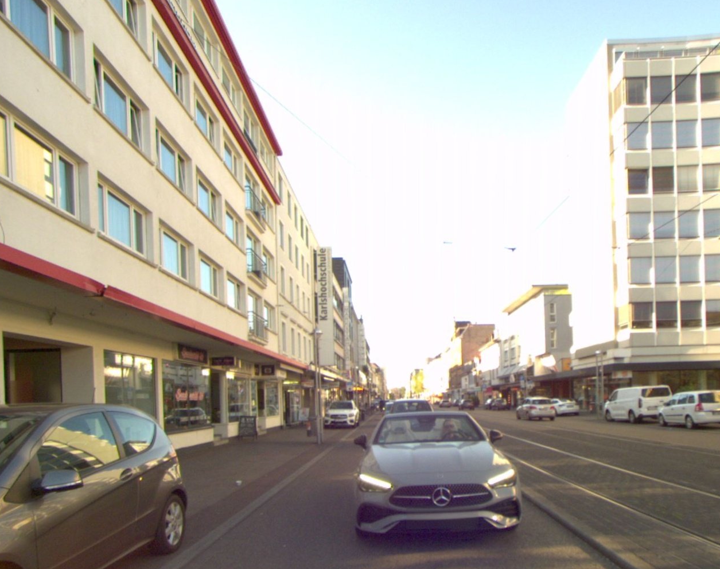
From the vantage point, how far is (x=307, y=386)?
32.3 m

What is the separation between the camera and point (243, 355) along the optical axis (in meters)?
19.4

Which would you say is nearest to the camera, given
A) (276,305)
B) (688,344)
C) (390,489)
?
(390,489)

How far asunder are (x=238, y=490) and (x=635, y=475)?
7.57 m

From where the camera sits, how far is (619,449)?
1343cm

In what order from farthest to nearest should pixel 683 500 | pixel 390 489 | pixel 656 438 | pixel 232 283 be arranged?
pixel 232 283
pixel 656 438
pixel 683 500
pixel 390 489

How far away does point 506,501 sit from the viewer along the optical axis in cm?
502

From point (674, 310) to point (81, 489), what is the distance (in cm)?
4016

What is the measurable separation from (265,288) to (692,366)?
2849 cm

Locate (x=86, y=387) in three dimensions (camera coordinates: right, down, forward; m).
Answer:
(-5.79, 2.25, 11.60)

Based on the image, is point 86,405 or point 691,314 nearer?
point 86,405

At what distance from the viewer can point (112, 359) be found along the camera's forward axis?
14.8m

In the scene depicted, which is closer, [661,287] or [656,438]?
[656,438]

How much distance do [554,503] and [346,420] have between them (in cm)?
2304

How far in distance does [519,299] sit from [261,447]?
57.4 m

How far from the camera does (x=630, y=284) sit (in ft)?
120

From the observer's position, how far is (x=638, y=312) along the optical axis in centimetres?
4105

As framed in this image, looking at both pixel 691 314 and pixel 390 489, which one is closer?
pixel 390 489

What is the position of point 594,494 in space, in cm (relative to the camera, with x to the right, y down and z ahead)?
(372, 323, 742)

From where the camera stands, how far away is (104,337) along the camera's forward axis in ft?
40.5

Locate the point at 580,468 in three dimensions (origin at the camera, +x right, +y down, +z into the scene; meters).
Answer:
(4.76, 3.83, 10.23)

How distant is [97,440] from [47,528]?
4.16 feet

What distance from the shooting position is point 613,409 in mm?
27916
